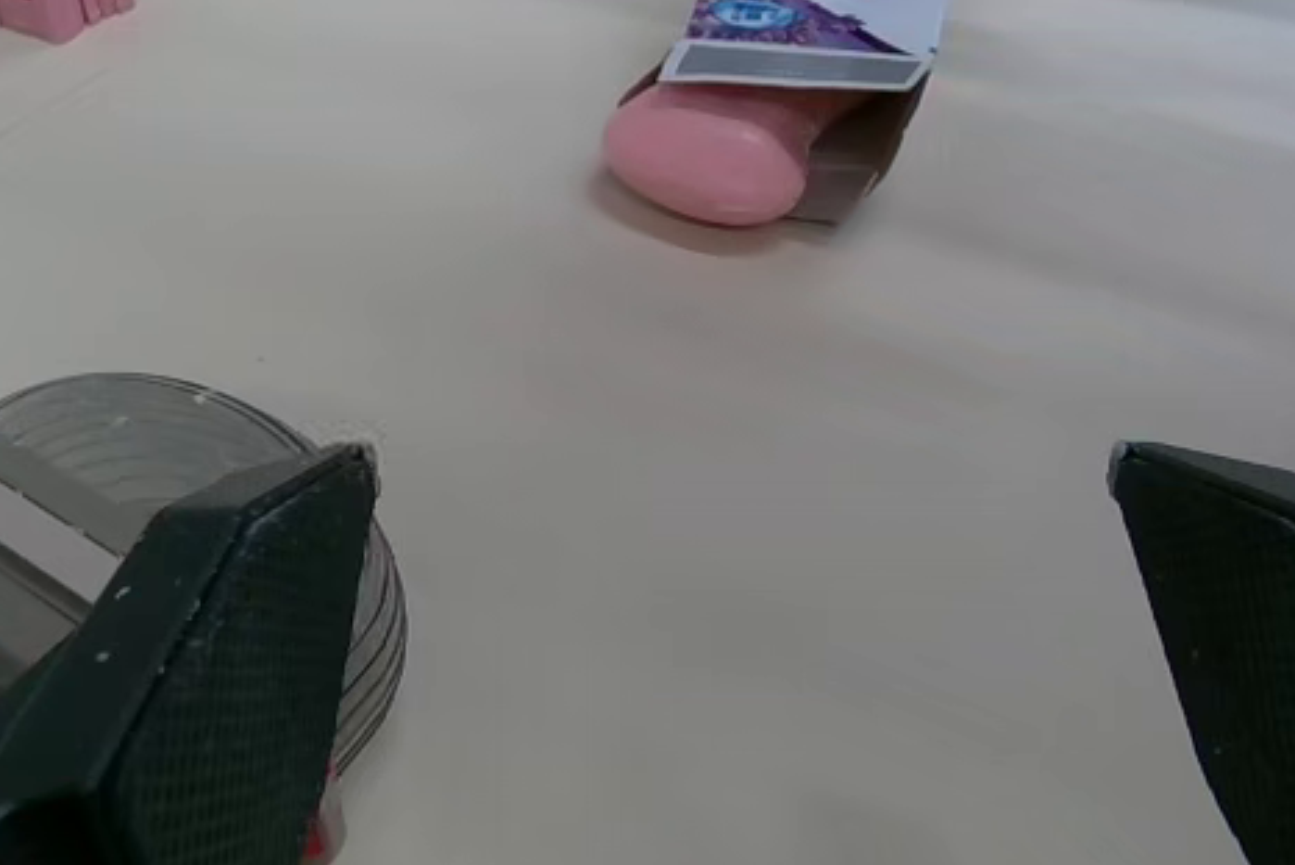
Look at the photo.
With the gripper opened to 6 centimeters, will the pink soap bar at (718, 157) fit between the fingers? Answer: yes
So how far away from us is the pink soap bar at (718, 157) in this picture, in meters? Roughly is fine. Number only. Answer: 0.24
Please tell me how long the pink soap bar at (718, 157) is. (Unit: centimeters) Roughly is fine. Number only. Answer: 5
